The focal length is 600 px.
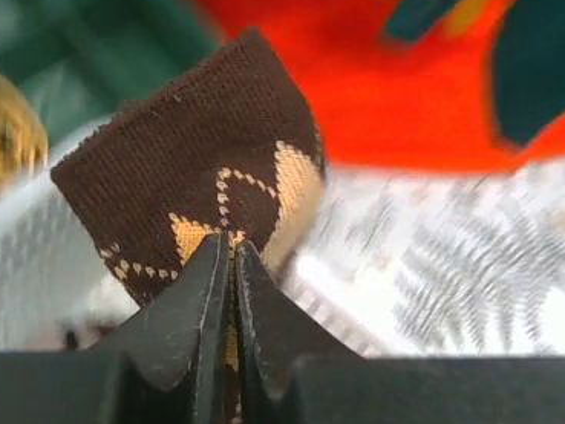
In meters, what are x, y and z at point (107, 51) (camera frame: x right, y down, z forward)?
(-0.127, -0.117, 0.423)

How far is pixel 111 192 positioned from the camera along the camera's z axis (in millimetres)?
150

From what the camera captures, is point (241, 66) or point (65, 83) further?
point (65, 83)

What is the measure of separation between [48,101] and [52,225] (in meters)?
0.123

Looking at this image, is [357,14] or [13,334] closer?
[13,334]

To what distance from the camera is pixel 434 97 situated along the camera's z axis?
0.463 meters

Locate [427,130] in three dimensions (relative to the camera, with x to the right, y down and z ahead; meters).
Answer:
(0.108, -0.061, 0.455)

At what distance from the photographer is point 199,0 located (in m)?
0.418

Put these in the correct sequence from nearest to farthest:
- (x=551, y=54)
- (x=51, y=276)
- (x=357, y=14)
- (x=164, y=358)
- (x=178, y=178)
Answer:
(x=164, y=358) < (x=178, y=178) < (x=551, y=54) < (x=51, y=276) < (x=357, y=14)

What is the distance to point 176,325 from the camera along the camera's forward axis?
8.9cm

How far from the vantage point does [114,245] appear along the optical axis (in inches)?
5.98

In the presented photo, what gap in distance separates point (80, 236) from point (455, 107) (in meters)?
0.291

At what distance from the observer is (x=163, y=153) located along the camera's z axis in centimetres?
15.3

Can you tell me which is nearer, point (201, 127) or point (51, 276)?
point (201, 127)

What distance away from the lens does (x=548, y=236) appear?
1.470 feet

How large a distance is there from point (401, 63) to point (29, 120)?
0.279 m

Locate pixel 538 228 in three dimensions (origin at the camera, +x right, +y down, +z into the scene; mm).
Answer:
(184, 12, 449)

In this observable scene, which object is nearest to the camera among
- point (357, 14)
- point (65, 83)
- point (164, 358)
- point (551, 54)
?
point (164, 358)

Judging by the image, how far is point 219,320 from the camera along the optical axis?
0.309 ft

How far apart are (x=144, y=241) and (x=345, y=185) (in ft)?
0.982

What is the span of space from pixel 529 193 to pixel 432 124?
0.285 ft

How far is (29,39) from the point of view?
0.377 meters

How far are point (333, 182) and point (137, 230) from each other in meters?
0.298
